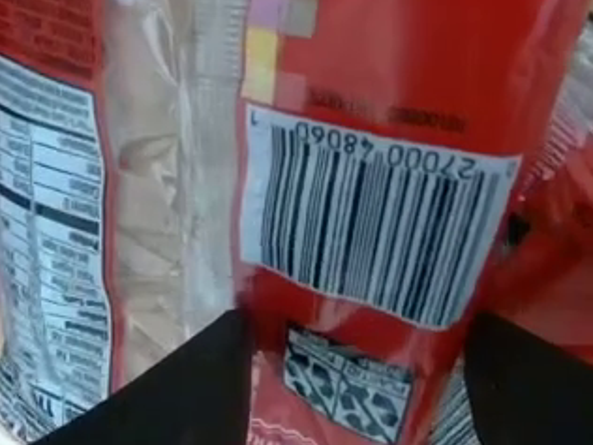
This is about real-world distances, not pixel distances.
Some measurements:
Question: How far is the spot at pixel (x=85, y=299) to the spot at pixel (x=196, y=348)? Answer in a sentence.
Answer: The segment joining the spot at pixel (x=85, y=299) and the spot at pixel (x=196, y=348) has a length of 3.9 cm.

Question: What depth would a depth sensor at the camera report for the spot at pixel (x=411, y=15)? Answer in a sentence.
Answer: In this image, the depth of the spot at pixel (x=411, y=15) is roughly 7.2 cm.

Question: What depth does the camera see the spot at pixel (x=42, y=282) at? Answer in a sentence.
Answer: The spot at pixel (x=42, y=282) lies at roughly 11.8 cm from the camera.

